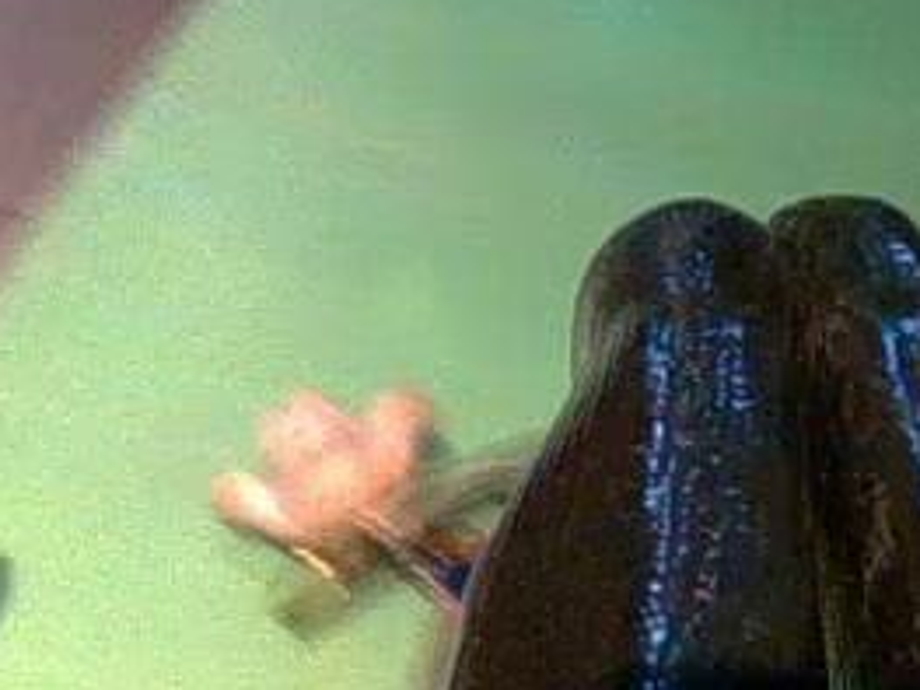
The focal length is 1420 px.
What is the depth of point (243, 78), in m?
0.434
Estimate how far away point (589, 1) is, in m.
0.495
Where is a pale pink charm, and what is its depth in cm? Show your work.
Pixel: (344, 471)
Endpoints: (224, 475), (413, 468)
Apparent span = sqrt((413 - 224)**2 + (475 - 468)**2) = 189 px
Real span ~ 4.3 cm
Depth = focal length * real span / apparent span = 1420 * 4.3 / 189 = 32.3 cm
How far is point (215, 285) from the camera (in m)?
0.372
